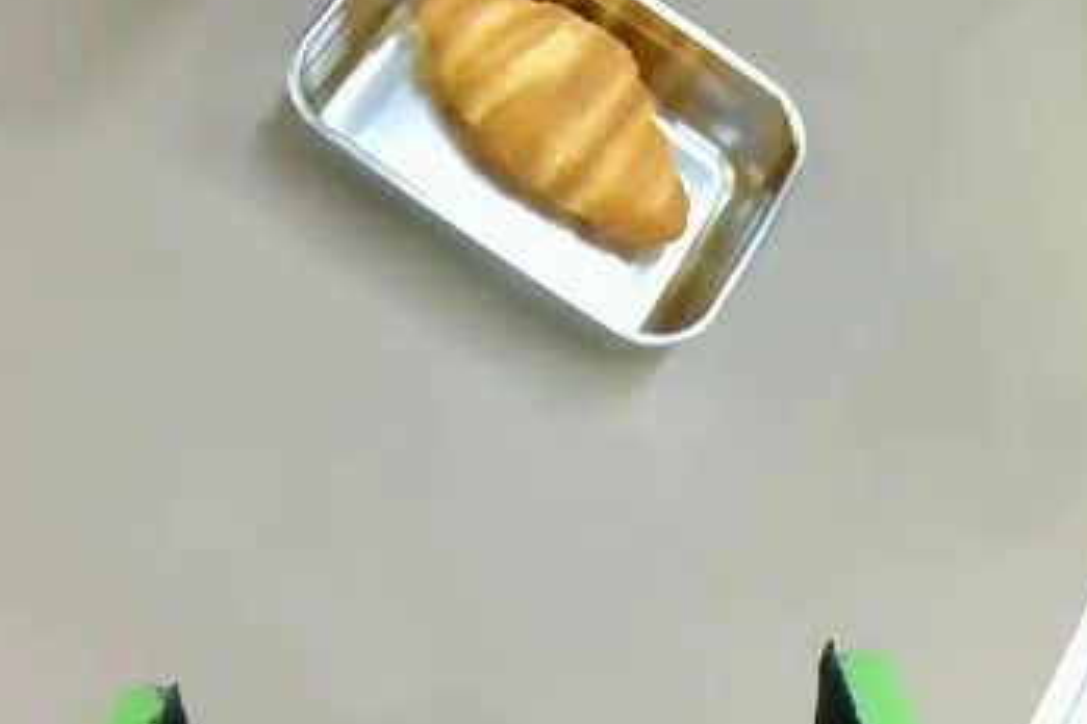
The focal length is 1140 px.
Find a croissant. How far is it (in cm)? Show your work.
Pixel: (548, 101)
Edge pixels: (416, 24), (682, 187)
Apparent span = sqrt((682 - 416)**2 + (187 - 24)**2) = 312 px
Actual span ~ 12.8 cm
Distance from the camera = focal length * actual span / apparent span = 1140 * 12.8 / 312 = 46.8 cm
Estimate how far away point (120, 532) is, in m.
0.416
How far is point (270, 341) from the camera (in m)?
0.441
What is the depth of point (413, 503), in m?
0.438
